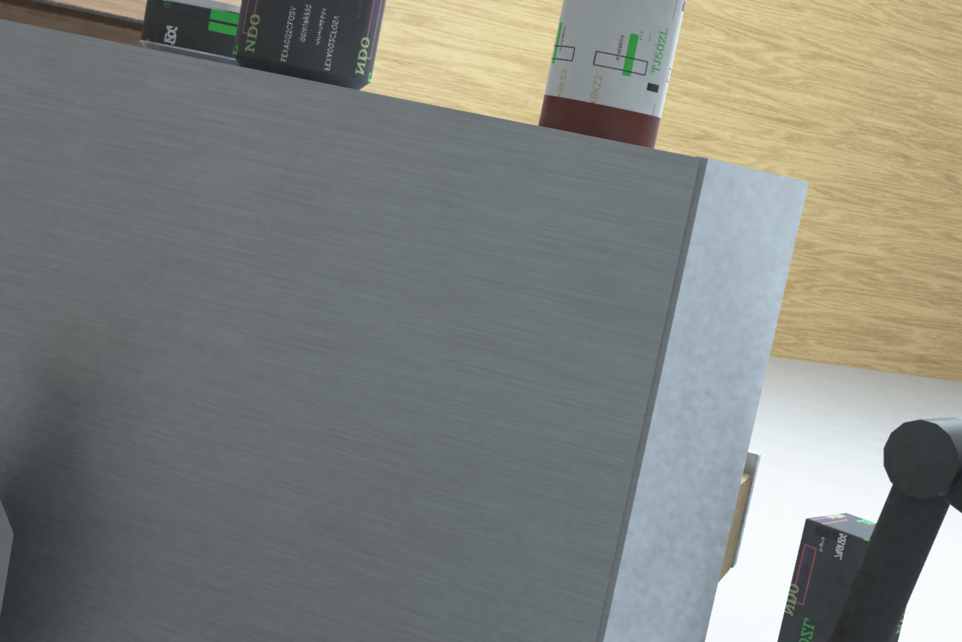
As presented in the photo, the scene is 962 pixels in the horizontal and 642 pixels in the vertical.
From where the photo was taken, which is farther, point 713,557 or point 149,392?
point 713,557

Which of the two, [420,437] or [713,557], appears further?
[713,557]

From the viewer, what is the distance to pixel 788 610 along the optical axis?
1.28m

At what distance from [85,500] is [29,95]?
0.662ft

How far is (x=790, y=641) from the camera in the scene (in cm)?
127.7

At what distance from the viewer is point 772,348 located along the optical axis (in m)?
4.18

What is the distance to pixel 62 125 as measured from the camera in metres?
0.74

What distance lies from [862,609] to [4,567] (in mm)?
638

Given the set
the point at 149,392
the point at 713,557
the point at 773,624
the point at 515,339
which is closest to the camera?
the point at 515,339

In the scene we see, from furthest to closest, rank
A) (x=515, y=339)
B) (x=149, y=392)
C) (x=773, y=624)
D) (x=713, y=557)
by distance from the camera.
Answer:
1. (x=773, y=624)
2. (x=713, y=557)
3. (x=149, y=392)
4. (x=515, y=339)

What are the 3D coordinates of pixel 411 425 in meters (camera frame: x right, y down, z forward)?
(-0.032, 0.047, 0.689)

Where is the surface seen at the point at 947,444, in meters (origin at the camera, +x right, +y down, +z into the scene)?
(0.324, 0.086, 1.052)

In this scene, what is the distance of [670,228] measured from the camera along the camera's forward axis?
0.64 m

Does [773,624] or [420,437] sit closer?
[420,437]

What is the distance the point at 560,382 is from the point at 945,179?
391.4 centimetres

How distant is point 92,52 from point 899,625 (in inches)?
34.13

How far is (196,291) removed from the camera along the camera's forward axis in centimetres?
72.3

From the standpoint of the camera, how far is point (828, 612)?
1.25 metres

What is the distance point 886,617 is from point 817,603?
0.553 feet

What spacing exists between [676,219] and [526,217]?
0.07 meters

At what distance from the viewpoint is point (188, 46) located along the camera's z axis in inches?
34.42

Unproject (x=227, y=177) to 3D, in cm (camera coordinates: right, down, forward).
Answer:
(-12.0, -6.8, 71.4)

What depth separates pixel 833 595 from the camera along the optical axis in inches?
49.29
